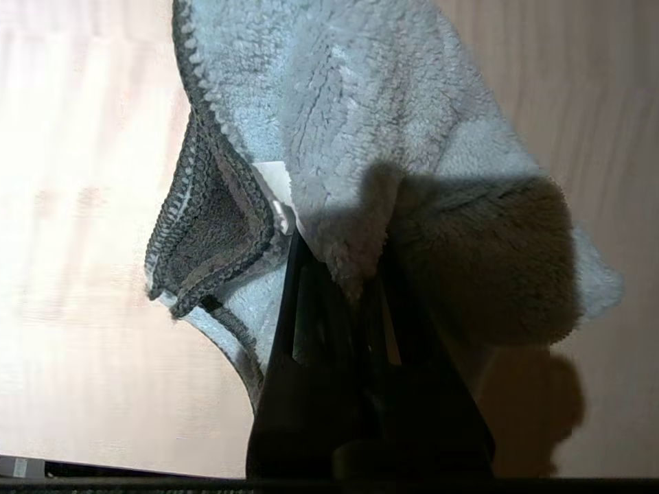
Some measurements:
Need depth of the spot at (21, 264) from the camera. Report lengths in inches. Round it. It's about 8 inches away.
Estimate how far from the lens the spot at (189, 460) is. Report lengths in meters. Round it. I'd estimate 0.21 meters.
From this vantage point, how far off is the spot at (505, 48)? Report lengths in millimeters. It's about 204 millimeters away.
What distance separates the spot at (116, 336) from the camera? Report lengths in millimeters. Approximately 210 millimeters.
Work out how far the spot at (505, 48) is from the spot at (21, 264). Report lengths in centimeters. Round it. 25 centimeters or so.
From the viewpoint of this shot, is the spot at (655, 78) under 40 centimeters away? Yes
